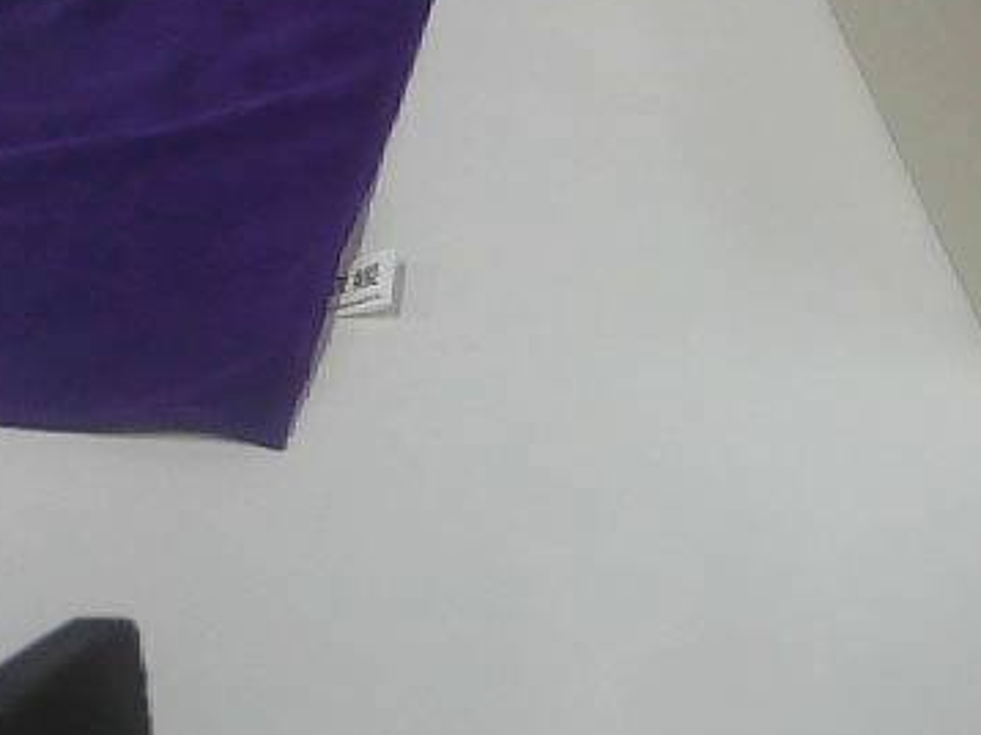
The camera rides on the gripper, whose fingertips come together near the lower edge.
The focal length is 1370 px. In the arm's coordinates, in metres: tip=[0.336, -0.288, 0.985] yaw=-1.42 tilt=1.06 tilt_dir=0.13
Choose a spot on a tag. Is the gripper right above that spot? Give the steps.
Tag: at (371, 278)
Going straight down, the gripper lands: below the picture
Error right in the picture ~ -0.077 m
Error up in the picture ~ 0.246 m
Picture right, in the arm's axes = (cos(yaw), sin(yaw)) = (cos(-1.42), sin(-1.42)) = (0.150, -0.989)
Picture up, in the arm's axes = (-sin(yaw), cos(yaw)) = (0.989, 0.150)
Move = error right * picture right + error up * picture up = -0.077 * (0.150, -0.989) + 0.246 * (0.989, 0.150) = (0.232, 0.113) m
Target = tip + move = (0.336, -0.288) + (0.232, 0.113) = (0.568, -0.175) m
Distance to move = sqrt(0.232**2 + 0.113**2) = 0.258 m
Lined up (within 0.02 m)? 0.258 >= 0.02, so no
